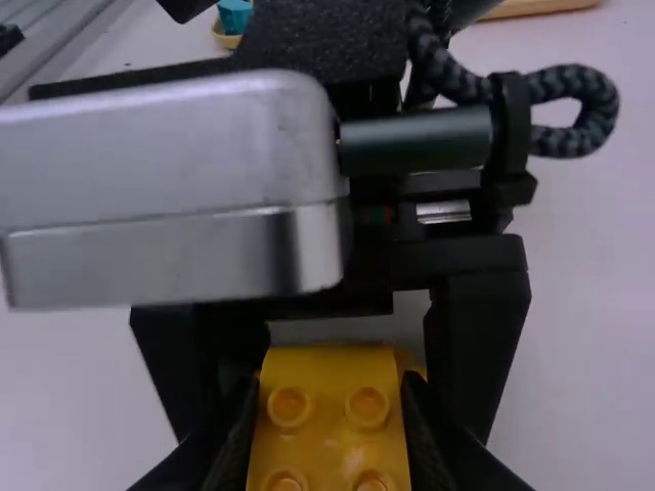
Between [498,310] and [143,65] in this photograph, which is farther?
[143,65]

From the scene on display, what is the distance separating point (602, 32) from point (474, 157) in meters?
0.353

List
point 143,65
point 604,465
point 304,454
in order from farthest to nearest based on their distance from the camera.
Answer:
point 143,65, point 604,465, point 304,454

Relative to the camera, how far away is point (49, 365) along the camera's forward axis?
0.570ft

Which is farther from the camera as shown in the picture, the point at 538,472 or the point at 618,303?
the point at 618,303

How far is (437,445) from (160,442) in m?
0.120

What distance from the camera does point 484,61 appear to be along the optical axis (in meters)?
0.305

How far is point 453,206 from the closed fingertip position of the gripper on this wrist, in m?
0.057

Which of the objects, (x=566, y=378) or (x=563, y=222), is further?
(x=563, y=222)

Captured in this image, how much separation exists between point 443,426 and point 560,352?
10.7 cm

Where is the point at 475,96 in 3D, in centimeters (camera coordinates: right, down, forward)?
(2.6, -2.7, 7.1)

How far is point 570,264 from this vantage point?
6.87 inches

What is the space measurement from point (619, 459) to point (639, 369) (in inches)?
1.36

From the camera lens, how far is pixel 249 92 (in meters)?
0.045

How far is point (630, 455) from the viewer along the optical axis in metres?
0.125

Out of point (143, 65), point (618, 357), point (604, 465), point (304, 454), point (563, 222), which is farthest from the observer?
point (143, 65)

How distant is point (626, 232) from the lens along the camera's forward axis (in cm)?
18.2

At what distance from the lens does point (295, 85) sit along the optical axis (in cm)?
4.6

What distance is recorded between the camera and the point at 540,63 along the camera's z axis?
0.959 feet

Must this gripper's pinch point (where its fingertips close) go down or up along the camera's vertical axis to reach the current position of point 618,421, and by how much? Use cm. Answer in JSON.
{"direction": "down", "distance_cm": 2.2}

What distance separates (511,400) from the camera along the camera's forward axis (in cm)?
14.0

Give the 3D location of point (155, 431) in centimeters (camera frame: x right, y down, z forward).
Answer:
(-6.5, 6.8, 14.9)

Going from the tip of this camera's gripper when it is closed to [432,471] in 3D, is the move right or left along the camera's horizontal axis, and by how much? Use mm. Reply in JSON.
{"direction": "right", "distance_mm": 18}

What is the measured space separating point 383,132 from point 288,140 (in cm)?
2.1

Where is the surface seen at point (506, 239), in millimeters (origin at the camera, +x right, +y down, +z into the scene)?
(41, -2, 92)

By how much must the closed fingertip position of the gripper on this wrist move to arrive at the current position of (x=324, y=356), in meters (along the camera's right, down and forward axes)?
(-0.002, -0.010, 0.001)

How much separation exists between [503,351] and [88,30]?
1.782 feet
